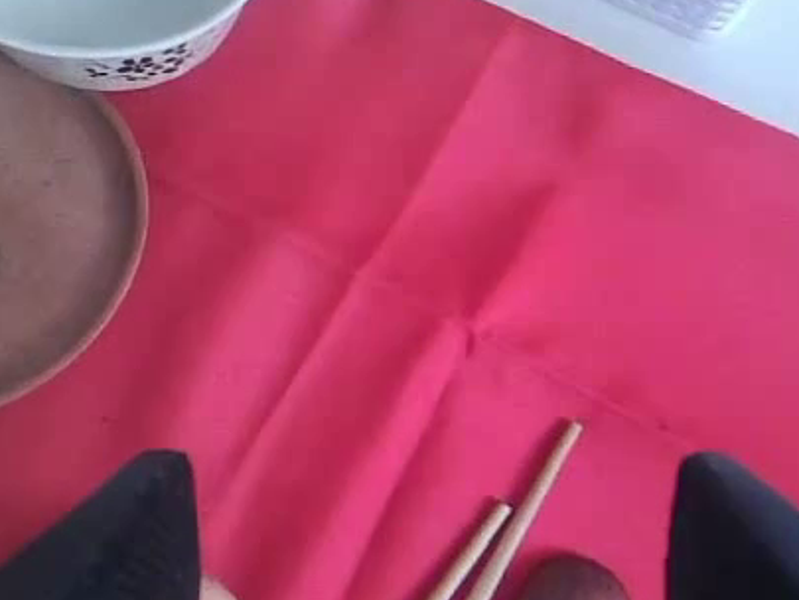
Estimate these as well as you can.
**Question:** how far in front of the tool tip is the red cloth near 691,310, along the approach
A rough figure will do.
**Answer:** 9 inches

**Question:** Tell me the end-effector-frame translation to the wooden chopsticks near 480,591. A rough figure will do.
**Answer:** 1 inch right, then 6 inches down, then 7 inches forward

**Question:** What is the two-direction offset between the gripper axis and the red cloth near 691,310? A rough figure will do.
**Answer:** 4 inches right, then 3 inches down

